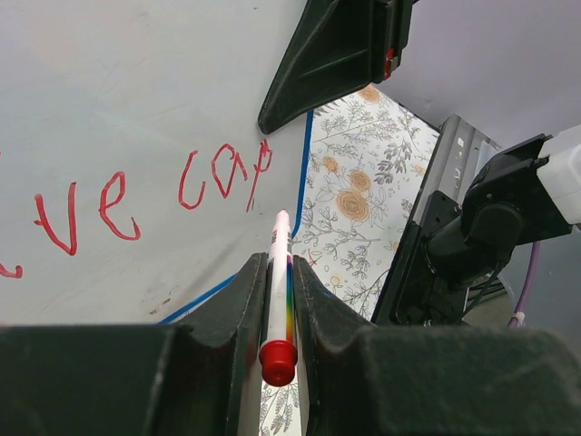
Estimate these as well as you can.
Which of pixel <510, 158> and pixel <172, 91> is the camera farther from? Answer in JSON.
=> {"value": "pixel <510, 158>"}
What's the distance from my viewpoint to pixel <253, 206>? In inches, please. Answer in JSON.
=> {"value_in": 10.0}
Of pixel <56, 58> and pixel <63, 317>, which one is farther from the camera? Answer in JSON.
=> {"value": "pixel <63, 317>"}
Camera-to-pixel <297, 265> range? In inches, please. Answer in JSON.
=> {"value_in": 5.0}
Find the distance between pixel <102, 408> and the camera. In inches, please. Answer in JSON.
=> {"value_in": 1.1}
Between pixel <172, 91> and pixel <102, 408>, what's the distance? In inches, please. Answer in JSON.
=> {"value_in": 6.3}
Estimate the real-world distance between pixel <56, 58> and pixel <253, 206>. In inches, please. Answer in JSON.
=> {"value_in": 5.9}
